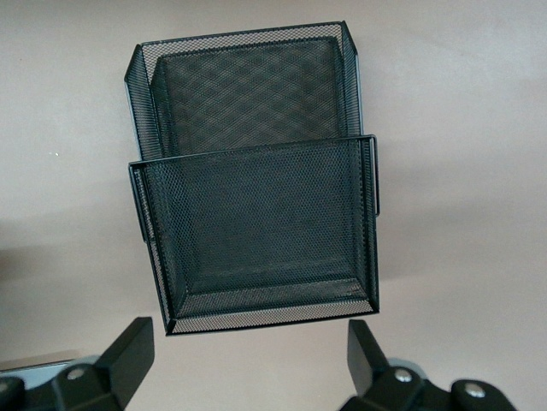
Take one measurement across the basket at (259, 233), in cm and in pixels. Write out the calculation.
Real size: about 24.9 cm
Edges: (149, 248), (374, 223)
Size in the image = sqrt((374 - 149)^2 + (248 - 223)^2) = 226 px
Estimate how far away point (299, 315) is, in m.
0.380
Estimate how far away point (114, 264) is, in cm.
51.5
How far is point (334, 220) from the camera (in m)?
0.482
